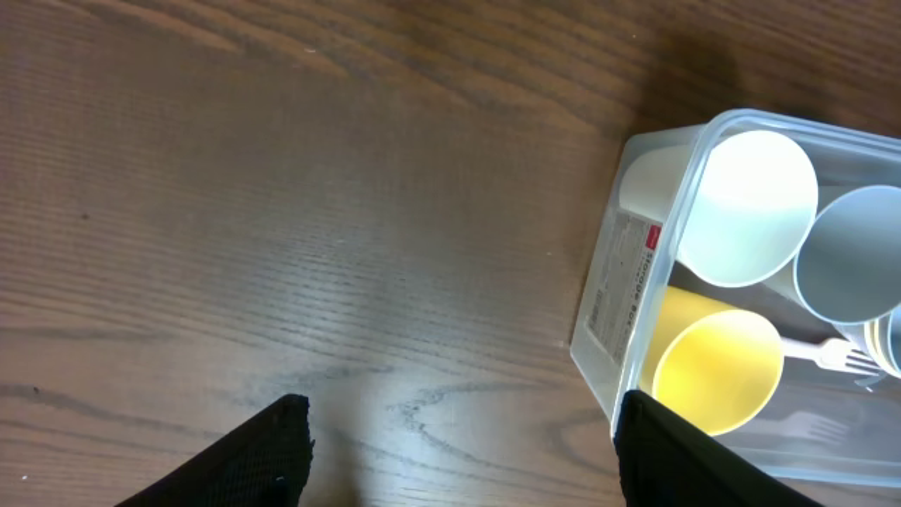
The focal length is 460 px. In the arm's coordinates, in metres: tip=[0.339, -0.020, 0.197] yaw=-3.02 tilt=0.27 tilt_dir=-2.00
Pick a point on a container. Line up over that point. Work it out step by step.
Container: at (821, 435)
Going straight down, the gripper lands at: (405, 233)
Offset right in the picture ≈ 0.349 m
Offset up in the picture ≈ -0.178 m
Picture right, in the arm's axes = (cos(yaw), sin(yaw)) = (cos(-3.02), sin(-3.02)) = (-0.993, -0.121)
Picture up, in the arm's axes = (-sin(yaw), cos(yaw)) = (0.121, -0.993)
Move = offset right × picture right + offset up × picture up = 0.349 × (-0.993, -0.121) + (-0.178) × (0.121, -0.993) = (-0.368, 0.135) m
New position = tip + move = (0.339, -0.020) + (-0.368, 0.135) = (-0.029, 0.115) m
Length of the move = √((-0.368)² + 0.135²) = 0.392 m
Lined up already (within 0.02 m)? 0.392 ≥ 0.02, so no
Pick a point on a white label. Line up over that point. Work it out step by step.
White label: at (637, 231)
Going straight down, the gripper lands at: (405, 233)
Offset right in the picture ≈ 0.123 m
Offset up in the picture ≈ 0.012 m
Picture right, in the arm's axes = (cos(yaw), sin(yaw)) = (cos(-3.02), sin(-3.02)) = (-0.993, -0.121)
Picture up, in the arm's axes = (-sin(yaw), cos(yaw)) = (0.121, -0.993)
Move = offset right × picture right + offset up × picture up = 0.123 × (-0.993, -0.121) + 0.012 × (0.121, -0.993) = (-0.121, -0.027) m
New position = tip + move = (0.339, -0.020) + (-0.121, -0.027) = (0.218, -0.047) m
Length of the move = √((-0.121)² + (-0.027)²) = 0.124 m
Lined up already (within 0.02 m)? 0.124 ≥ 0.02, so no
